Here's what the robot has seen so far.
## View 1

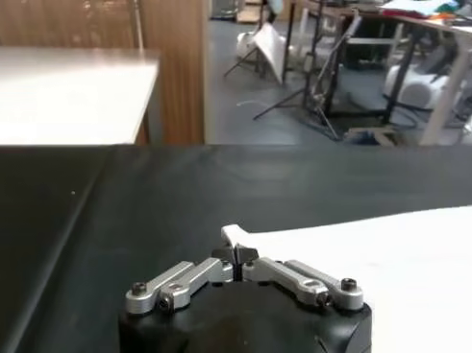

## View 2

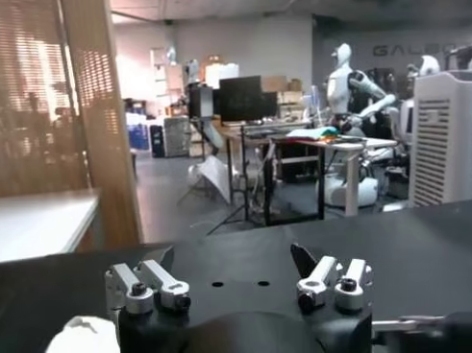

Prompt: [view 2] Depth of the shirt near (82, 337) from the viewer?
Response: About 378 mm.

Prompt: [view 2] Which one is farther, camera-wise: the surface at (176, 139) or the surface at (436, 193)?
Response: The surface at (176, 139).

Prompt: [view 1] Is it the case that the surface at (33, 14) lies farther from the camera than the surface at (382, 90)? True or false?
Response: False.

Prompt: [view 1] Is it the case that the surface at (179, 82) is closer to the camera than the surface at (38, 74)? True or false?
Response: False.

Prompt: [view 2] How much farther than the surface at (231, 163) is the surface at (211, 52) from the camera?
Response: About 2509 mm.

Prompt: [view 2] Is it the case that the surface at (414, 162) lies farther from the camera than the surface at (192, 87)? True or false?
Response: False.

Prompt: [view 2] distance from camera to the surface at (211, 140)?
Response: About 3995 mm.

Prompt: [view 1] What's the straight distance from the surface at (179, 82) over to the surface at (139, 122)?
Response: About 422 mm.

